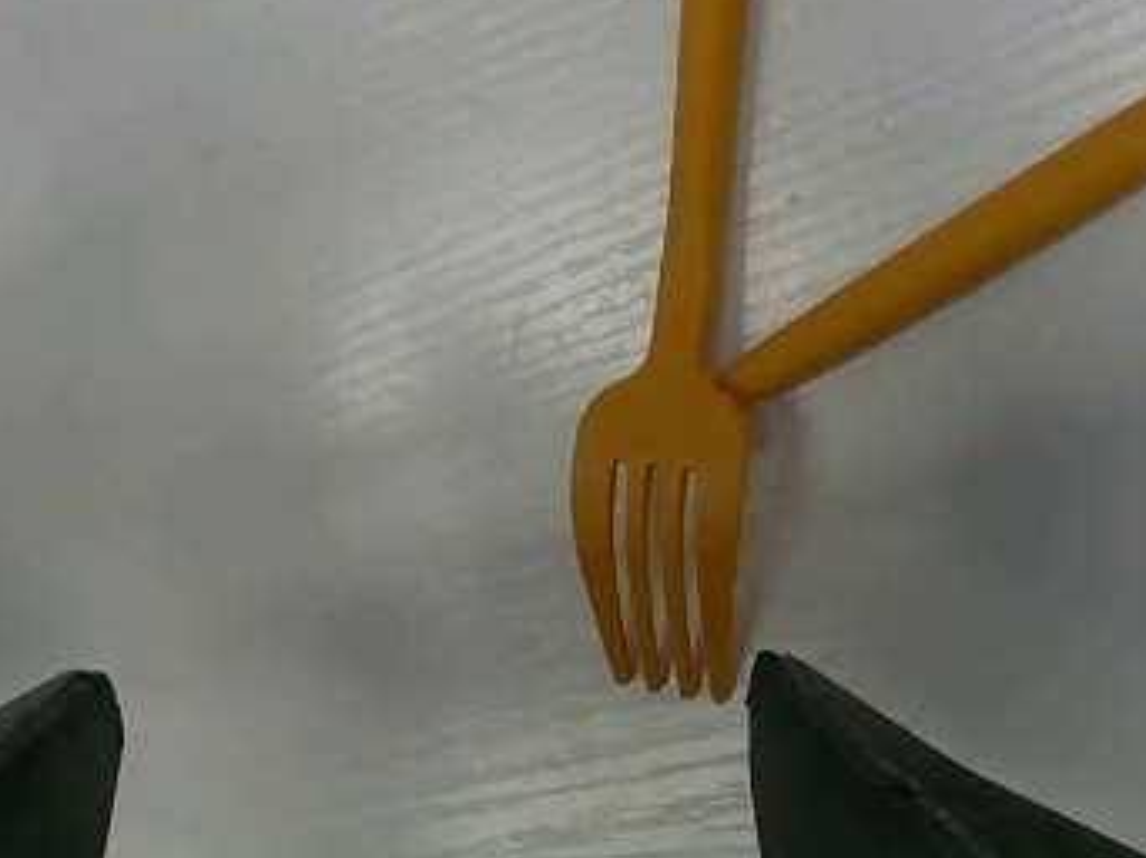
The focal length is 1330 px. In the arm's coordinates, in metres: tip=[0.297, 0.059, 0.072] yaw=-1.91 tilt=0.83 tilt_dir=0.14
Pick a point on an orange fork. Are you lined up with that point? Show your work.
Orange fork: at (661, 531)
Spot straight below the gripper: (581, 613)
Error right in the image: about 0.012 m
Error up in the image: about 0.013 m
Image right, in the arm's axes = (cos(yaw), sin(yaw)) = (cos(-1.91), sin(-1.91)) = (-0.333, -0.943)
Image up, in the arm's axes = (-sin(yaw), cos(yaw)) = (0.943, -0.333)
Move = error right * image right + error up * image up = 0.012 * (-0.333, -0.943) + 0.013 * (0.943, -0.333) = (0.008, -0.016) m
New position = tip + move = (0.297, 0.059) + (0.008, -0.016) = (0.305, 0.043) m
Distance to move = sqrt(0.008^2 + (-0.016)^2) = 0.018 m
Lined up (within 0.02 m)? 0.018 < 0.02, so yes
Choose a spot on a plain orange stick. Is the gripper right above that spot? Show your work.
Plain orange stick: at (1140, 132)
Spot straight below the gripper: (581, 613)
Error right in the image: about 0.068 m
Error up in the image: about 0.061 m
Image right, in the arm's axes = (cos(yaw), sin(yaw)) = (cos(-1.91), sin(-1.91)) = (-0.333, -0.943)
Image up, in the arm's axes = (-sin(yaw), cos(yaw)) = (0.943, -0.333)
Move = error right * image right + error up * image up = 0.068 * (-0.333, -0.943) + 0.061 * (0.943, -0.333) = (0.035, -0.084) m
New position = tip + move = (0.297, 0.059) + (0.035, -0.084) = (0.332, -0.025) m
Distance to move = sqrt(0.035^2 + (-0.084)^2) = 0.091 m
Lined up (within 0.02 m)? 0.091 >= 0.02, so no
